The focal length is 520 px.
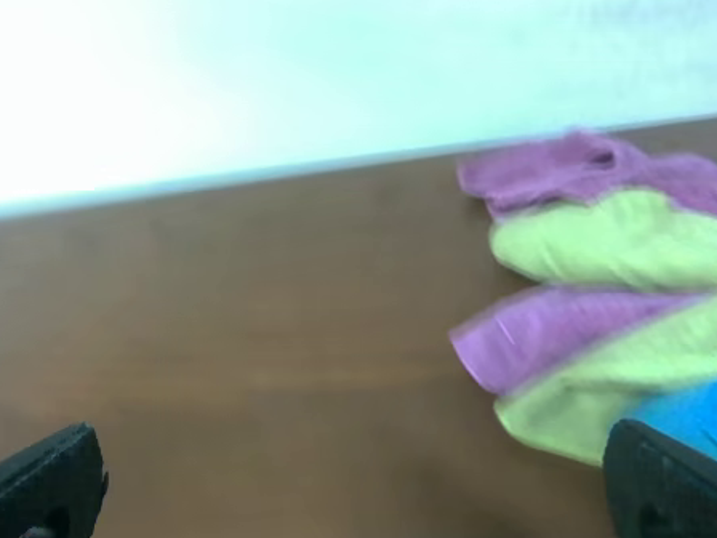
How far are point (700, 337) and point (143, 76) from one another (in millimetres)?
582

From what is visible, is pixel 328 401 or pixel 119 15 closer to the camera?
pixel 328 401

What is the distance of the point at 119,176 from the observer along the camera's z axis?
651 mm

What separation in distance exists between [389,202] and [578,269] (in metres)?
0.223

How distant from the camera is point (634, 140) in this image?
1.906 ft

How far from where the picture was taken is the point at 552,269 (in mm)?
373

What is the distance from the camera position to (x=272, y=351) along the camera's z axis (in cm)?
38.0

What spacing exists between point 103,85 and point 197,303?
1.053 feet

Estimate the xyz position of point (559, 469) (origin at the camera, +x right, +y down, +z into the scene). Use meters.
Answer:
(0.106, 0.107, 0.276)

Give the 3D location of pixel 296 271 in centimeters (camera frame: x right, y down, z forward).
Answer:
(-5.5, 0.2, 46.0)

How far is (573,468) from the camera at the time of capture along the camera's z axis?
0.276m

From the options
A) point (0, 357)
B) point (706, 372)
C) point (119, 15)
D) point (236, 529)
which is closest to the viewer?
point (706, 372)

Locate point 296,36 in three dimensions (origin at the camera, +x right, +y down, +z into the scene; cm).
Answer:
(-6.7, -25.1, 55.7)

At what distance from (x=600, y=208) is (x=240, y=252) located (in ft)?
1.038

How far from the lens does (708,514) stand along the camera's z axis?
67 mm

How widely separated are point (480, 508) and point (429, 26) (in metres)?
0.476

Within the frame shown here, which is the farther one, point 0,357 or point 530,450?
point 0,357

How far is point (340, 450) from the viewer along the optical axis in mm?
305

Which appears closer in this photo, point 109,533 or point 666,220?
point 109,533

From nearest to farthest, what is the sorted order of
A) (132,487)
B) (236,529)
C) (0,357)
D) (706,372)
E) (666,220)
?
(706,372)
(236,529)
(132,487)
(666,220)
(0,357)

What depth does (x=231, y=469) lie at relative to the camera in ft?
0.993

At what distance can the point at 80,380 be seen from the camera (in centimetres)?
38.4

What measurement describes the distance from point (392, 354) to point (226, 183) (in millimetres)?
371
